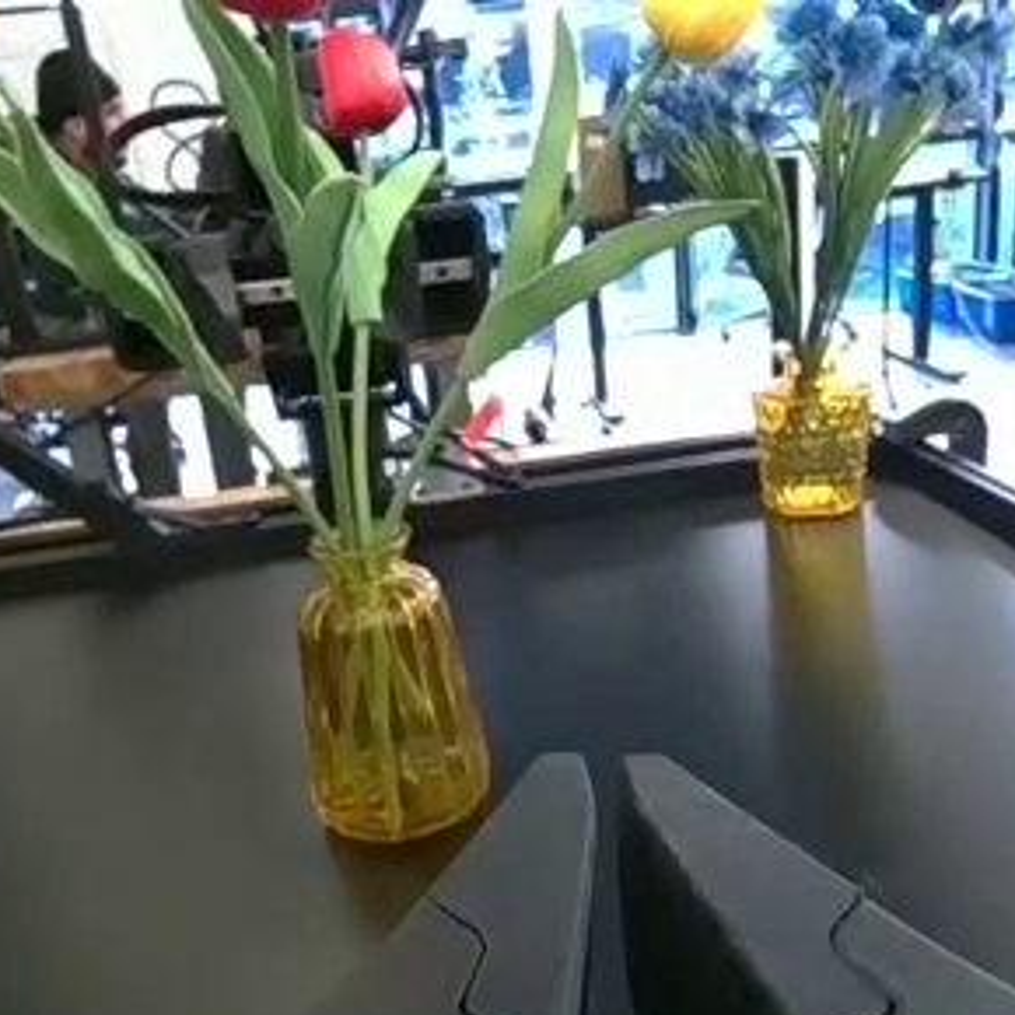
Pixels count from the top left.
| grip width for the vase at x=393, y=722 | 5.5 cm |
| the vase at x=393, y=722 longest visible dimension | 10.7 cm |
| the red tulip at x=362, y=85 → the vase at x=393, y=722 length | 24.9 cm |
